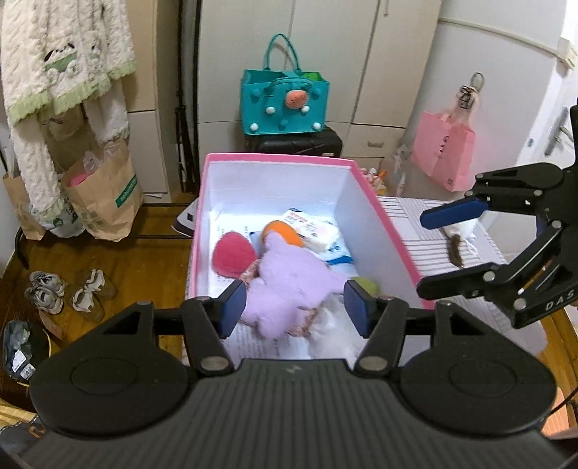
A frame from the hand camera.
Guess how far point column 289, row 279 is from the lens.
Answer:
0.259m
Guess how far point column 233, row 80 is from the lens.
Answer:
0.897m
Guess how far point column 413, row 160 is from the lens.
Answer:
1.141m
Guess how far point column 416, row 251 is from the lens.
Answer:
0.415m
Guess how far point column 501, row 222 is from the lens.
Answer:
0.888m
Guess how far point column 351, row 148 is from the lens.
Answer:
1.288m
